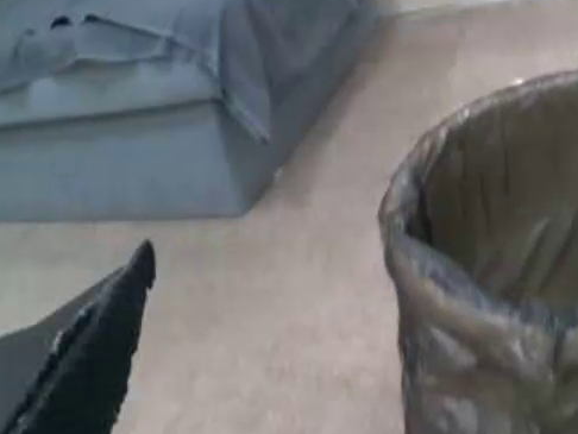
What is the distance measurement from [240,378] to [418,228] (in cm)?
44.1

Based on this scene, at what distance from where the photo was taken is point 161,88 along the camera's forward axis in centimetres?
102.8

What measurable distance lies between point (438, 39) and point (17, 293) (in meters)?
1.037

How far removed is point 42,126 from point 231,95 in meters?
0.464

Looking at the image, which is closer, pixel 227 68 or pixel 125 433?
pixel 125 433

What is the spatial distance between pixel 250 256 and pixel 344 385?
0.319m

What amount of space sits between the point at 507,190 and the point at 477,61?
0.872 metres

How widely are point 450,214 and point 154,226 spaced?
0.817 m

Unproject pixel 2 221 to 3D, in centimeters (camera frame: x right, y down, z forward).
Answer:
(-66.4, 1.1, 143.0)

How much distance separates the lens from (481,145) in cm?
47.3

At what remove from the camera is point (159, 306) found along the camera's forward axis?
38.39 inches

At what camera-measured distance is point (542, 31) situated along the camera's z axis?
4.281ft

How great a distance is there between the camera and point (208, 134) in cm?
105.0

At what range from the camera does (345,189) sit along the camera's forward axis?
1070 mm

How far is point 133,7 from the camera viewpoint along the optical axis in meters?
1.029

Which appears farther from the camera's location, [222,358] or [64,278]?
[64,278]

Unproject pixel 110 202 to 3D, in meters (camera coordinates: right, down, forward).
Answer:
(-0.365, -0.019, 1.246)

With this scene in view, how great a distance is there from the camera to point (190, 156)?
1093 mm

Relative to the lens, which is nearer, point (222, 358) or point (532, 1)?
point (222, 358)

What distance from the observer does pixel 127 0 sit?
3.536 ft

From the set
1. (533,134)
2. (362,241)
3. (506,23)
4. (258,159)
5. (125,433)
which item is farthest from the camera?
(506,23)

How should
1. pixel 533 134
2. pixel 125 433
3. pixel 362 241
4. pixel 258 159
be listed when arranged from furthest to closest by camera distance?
pixel 258 159 → pixel 362 241 → pixel 125 433 → pixel 533 134

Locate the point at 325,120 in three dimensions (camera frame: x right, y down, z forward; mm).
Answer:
(82, -158, 1313)
